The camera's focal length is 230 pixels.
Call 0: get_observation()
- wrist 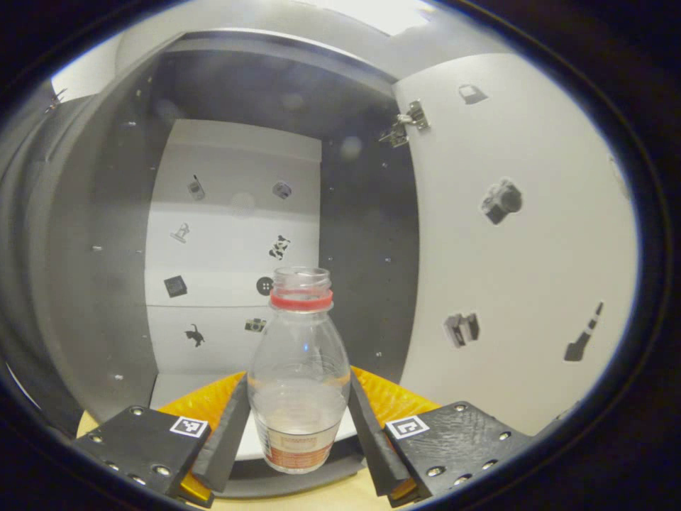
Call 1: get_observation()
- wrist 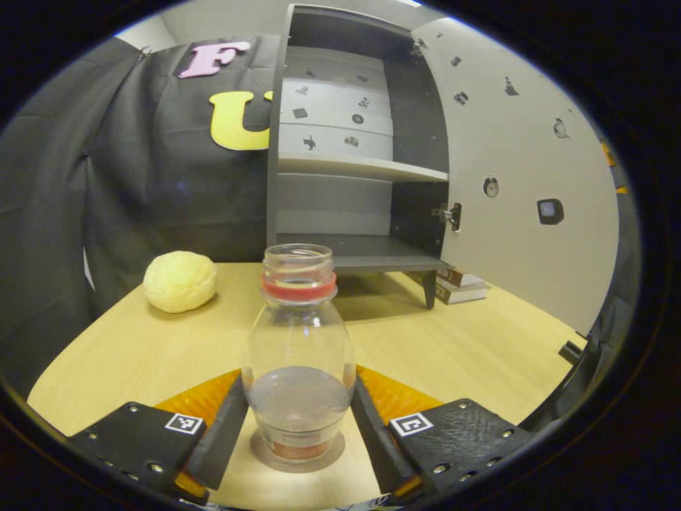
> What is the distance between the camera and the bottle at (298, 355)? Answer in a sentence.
The bottle at (298, 355) sits about 9.1 centimeters away.
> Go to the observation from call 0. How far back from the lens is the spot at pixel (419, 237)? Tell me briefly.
Somewhere near 27.8 centimeters.
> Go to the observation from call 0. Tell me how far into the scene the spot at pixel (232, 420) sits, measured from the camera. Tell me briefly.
7.1 centimeters, roughly.
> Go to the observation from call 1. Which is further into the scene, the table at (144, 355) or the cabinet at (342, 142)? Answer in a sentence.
The cabinet is the more distant one.
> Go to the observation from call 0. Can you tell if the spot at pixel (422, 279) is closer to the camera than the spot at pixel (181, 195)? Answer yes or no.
yes
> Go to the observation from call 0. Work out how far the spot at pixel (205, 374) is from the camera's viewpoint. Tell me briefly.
Roughly 35.5 centimeters from the viewpoint.
